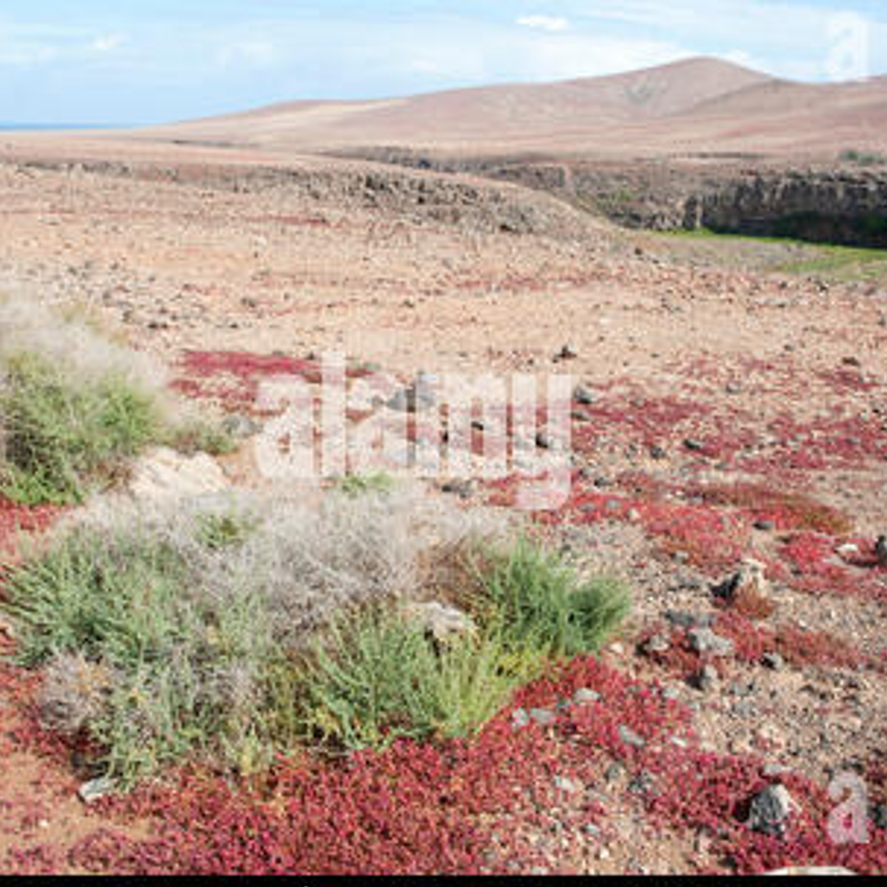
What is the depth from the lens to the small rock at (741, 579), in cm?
539.8
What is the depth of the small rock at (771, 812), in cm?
353.9
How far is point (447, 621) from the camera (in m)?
4.562
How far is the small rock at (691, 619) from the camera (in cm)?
514.5
